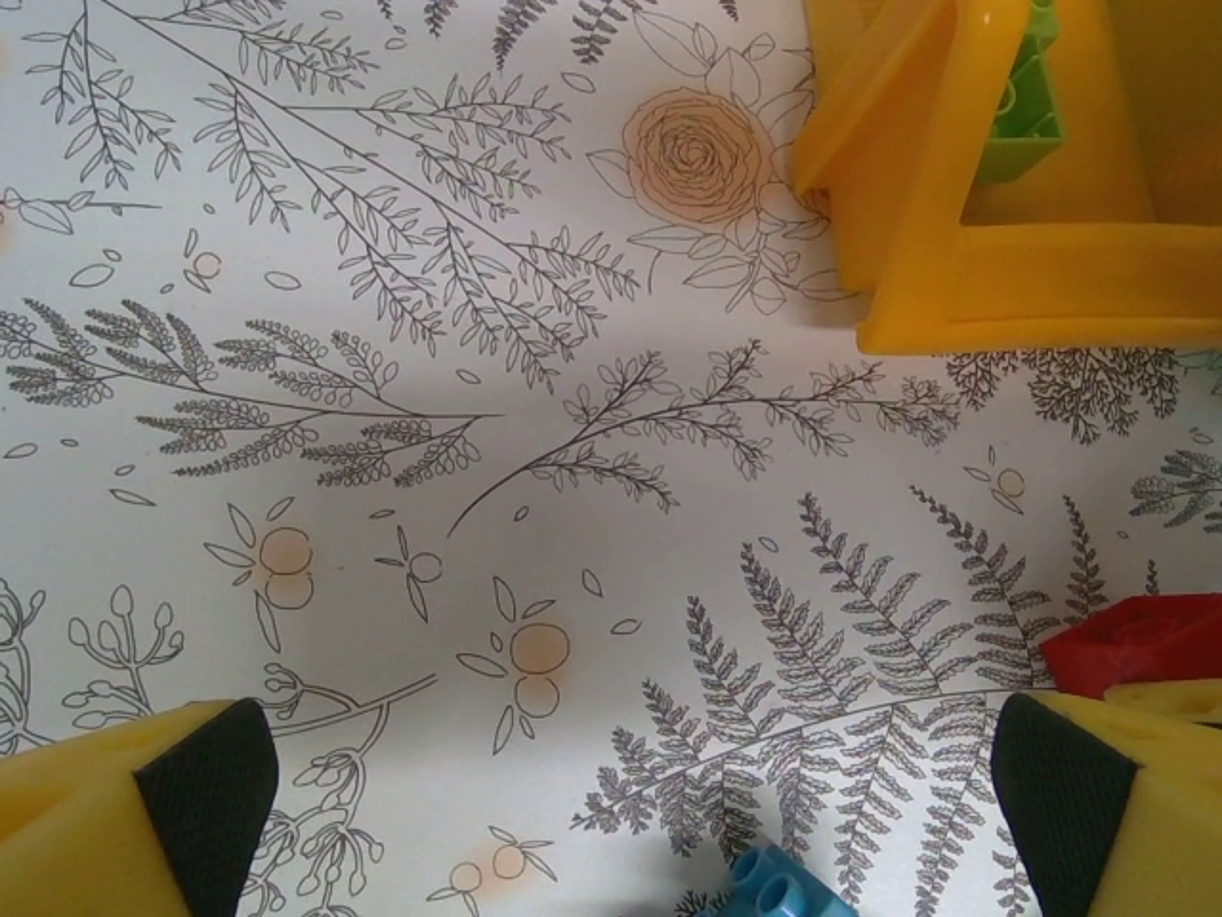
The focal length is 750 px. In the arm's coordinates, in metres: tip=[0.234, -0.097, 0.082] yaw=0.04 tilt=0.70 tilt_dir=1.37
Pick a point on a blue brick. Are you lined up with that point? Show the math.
Blue brick: at (774, 885)
Going straight down, the gripper lands at: (567, 691)
Offset right in the picture ≈ 0.038 m
Offset up in the picture ≈ -0.036 m
Picture right, in the arm's axes = (cos(yaw), sin(yaw)) = (cos(0.04), sin(0.04)) = (0.999, 0.040)
Picture up, in the arm's axes = (-sin(yaw), cos(yaw)) = (-0.040, 0.999)
Move = offset right · picture right + offset up · picture up = 0.038 · (0.999, 0.040) + (-0.036) · (-0.040, 0.999) = (0.039, -0.034) m
Target = tip + move = (0.234, -0.097) + (0.039, -0.034) = (0.273, -0.131) m
Distance to move = √(0.039² + (-0.034)²) = 0.052 m
Lined up (within 0.02 m)? 0.052 ≥ 0.02, so no
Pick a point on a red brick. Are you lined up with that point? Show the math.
Red brick: at (1137, 642)
Going straight down, the gripper lands at: (567, 691)
Offset right in the picture ≈ 0.120 m
Offset up in the picture ≈ 0.008 m
Picture right, in the arm's axes = (cos(yaw), sin(yaw)) = (cos(0.04), sin(0.04)) = (0.999, 0.040)
Picture up, in the arm's axes = (-sin(yaw), cos(yaw)) = (-0.040, 0.999)
Move = offset right · picture right + offset up · picture up = 0.120 · (0.999, 0.040) + 0.008 · (-0.040, 0.999) = (0.120, 0.013) m
Target = tip + move = (0.234, -0.097) + (0.120, 0.013) = (0.354, -0.084) m
Distance to move = √(0.120² + 0.013²) = 0.121 m
Lined up (within 0.02 m)? 0.121 ≥ 0.02, so no
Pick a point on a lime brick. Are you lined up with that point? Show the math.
Lime brick: at (1024, 107)
Going straight down, the gripper lands at: (567, 691)
Offset right in the picture ≈ 0.112 m
Offset up in the picture ≈ 0.140 m
Picture right, in the arm's axes = (cos(yaw), sin(yaw)) = (cos(0.04), sin(0.04)) = (0.999, 0.040)
Picture up, in the arm's axes = (-sin(yaw), cos(yaw)) = (-0.040, 0.999)
Move = offset right · picture right + offset up · picture up = 0.112 · (0.999, 0.040) + 0.140 · (-0.040, 0.999) = (0.106, 0.144) m
Target = tip + move = (0.234, -0.097) + (0.106, 0.144) = (0.340, 0.047) m
Distance to move = √(0.106² + 0.144²) = 0.179 m
Lined up (within 0.02 m)? 0.179 ≥ 0.02, so no
